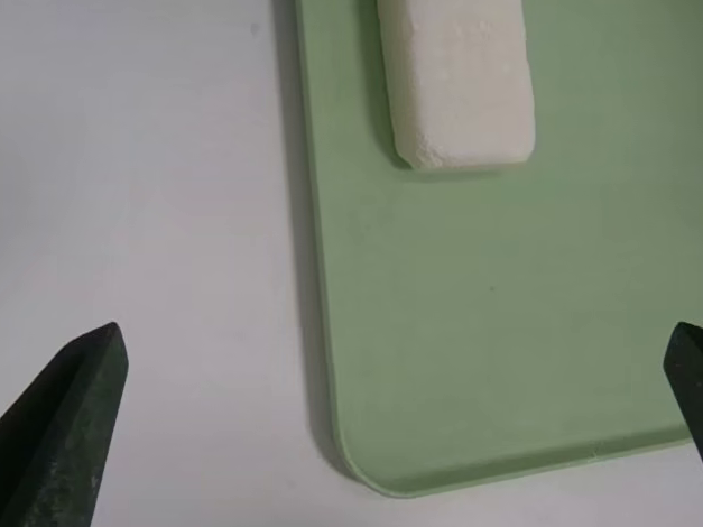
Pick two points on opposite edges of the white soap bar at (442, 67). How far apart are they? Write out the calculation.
Actual size ≈ 6.1 cm
Edge pixels: (385, 74), (527, 58)
Apparent size = √((527 - 385)² + (74 - 58)²) = 143 px
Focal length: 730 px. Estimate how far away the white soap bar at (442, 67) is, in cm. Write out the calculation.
Distance from the camera = focal length × actual size / apparent size = 730 × 6.1 / 143 = 31.1 cm
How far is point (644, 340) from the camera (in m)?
0.367
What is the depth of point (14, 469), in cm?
8.7
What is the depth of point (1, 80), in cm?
26.3
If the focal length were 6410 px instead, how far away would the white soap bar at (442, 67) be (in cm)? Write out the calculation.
Distance from the camera = focal length × actual size / apparent size = 6410 × 6.1 / 143 = 273.4 cm
